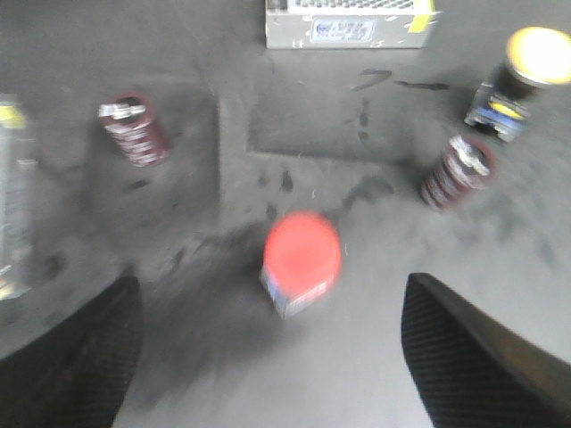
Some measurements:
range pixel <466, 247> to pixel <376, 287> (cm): 6.9
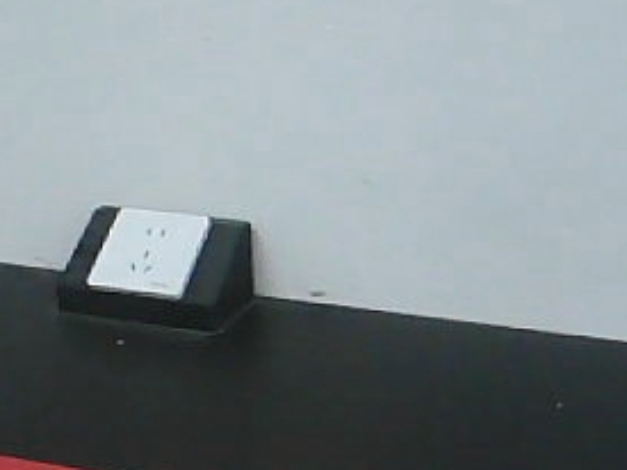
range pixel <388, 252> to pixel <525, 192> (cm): 12.6
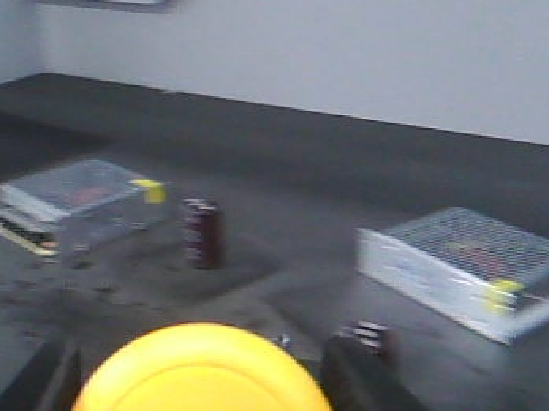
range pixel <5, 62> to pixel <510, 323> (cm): 92.0
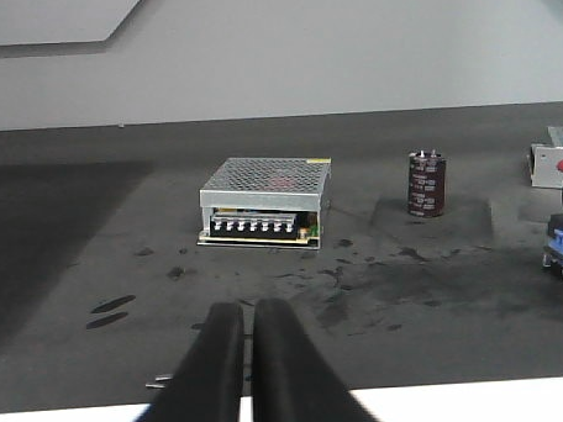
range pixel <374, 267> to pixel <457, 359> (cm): 11.6
